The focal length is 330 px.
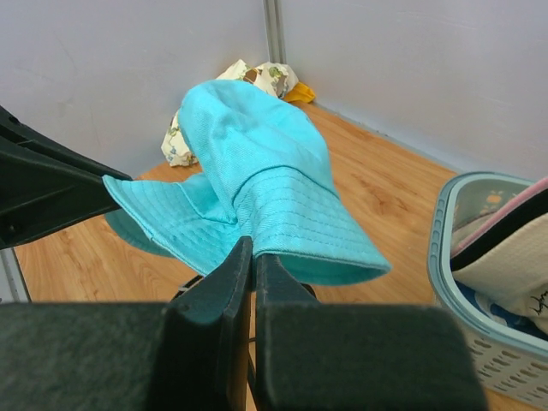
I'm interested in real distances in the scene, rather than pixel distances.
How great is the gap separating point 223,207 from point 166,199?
0.038m

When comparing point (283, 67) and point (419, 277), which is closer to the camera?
point (419, 277)

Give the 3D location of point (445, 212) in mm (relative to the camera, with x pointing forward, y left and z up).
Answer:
(343, -181, -10)

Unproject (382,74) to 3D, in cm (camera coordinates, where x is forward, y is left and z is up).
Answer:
(66.7, -22.3, 26.0)

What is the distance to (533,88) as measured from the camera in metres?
0.481

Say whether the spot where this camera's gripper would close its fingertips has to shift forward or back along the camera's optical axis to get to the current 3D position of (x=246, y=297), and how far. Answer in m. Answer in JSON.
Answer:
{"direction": "back", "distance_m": 0.053}

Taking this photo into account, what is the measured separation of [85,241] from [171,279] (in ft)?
0.684

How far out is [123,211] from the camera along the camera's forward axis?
232mm

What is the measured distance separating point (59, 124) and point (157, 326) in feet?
2.412

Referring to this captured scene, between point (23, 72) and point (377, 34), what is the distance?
0.632m

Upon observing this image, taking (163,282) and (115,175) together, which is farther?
(163,282)

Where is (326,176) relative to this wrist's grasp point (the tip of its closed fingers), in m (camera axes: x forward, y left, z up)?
(0.031, -0.036, 0.034)

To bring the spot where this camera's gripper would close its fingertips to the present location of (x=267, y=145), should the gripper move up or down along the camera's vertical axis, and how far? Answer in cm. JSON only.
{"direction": "up", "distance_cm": 4.9}

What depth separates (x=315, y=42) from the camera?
758 millimetres

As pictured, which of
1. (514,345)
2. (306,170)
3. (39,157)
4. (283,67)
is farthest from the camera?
(283,67)

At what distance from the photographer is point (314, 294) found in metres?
0.483

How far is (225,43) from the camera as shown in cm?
76.9

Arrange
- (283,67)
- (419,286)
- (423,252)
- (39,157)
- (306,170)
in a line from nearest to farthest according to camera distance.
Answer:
(306,170) < (39,157) < (419,286) < (423,252) < (283,67)

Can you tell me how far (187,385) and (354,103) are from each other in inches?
31.31

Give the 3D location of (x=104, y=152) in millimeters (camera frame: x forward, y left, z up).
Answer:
(714, 361, 109)

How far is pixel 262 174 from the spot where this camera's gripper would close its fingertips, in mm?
35

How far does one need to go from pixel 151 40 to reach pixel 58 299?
510mm

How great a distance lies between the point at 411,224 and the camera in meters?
0.552

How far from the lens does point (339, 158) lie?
0.687 meters

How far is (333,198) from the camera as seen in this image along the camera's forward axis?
0.561 ft

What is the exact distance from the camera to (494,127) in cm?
55.1

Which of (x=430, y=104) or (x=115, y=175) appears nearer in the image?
(x=115, y=175)
